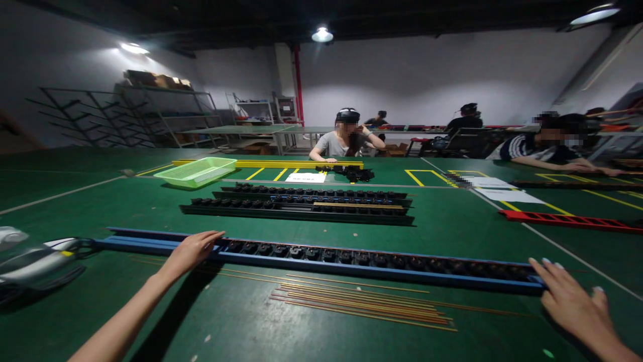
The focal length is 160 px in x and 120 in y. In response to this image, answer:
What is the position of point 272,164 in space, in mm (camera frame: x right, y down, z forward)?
(-327, -132, 973)

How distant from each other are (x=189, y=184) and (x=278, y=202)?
1.700 ft

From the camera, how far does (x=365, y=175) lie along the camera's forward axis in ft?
2.860

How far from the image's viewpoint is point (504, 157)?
3.827ft

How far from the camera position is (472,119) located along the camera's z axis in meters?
1.963

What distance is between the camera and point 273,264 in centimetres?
39.3

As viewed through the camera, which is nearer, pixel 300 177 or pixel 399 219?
pixel 399 219

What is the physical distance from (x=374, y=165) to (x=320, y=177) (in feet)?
1.294

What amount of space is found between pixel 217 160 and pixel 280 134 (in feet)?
6.270

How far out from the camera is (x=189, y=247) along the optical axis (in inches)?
14.16

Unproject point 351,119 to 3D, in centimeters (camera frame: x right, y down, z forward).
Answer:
(16.9, -52.7, 102.6)

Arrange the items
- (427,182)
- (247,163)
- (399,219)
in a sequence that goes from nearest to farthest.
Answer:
(399,219)
(427,182)
(247,163)

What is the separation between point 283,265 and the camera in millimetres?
386

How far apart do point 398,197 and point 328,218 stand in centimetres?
30.4

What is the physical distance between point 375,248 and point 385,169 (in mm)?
666

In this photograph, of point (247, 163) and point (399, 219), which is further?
point (247, 163)

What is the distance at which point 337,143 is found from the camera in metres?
1.262

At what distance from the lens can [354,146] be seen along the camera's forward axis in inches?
50.71

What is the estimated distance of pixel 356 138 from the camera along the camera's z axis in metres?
1.259

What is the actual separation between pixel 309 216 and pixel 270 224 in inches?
5.74

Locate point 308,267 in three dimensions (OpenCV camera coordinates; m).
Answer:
(-0.040, 0.279, 0.376)

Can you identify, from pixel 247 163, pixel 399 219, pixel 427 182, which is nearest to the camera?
pixel 399 219
